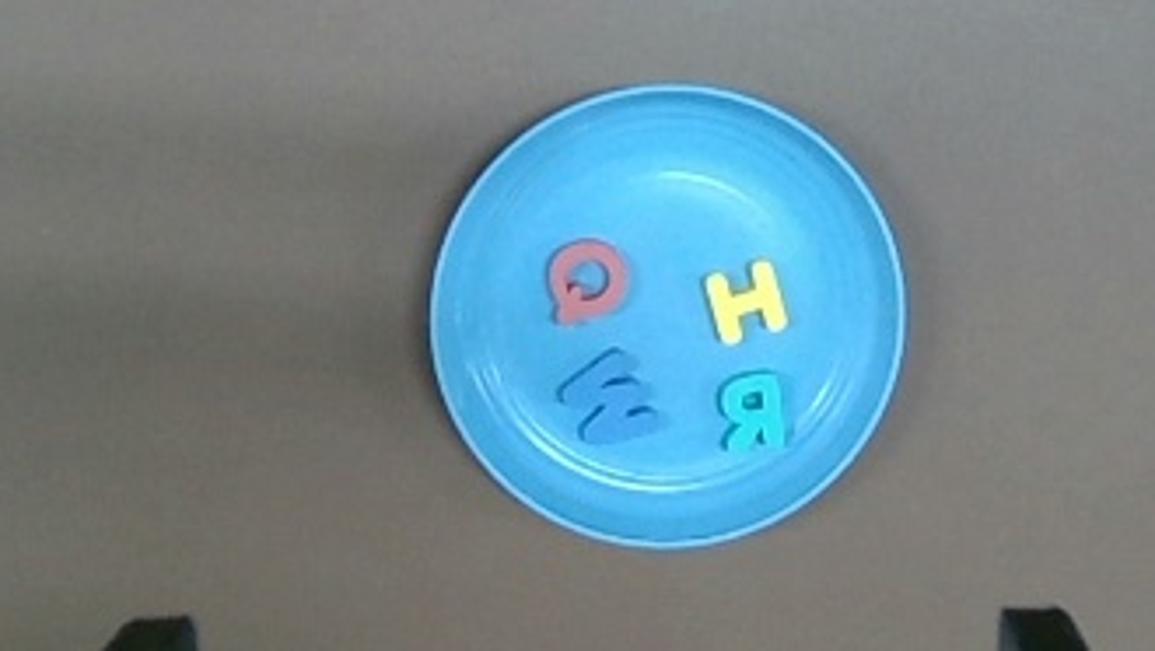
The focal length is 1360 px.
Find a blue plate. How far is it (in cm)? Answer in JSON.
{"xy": [666, 306], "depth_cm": 57.8}
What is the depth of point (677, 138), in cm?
56.7
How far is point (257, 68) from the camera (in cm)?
56.0
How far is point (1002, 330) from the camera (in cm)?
59.2
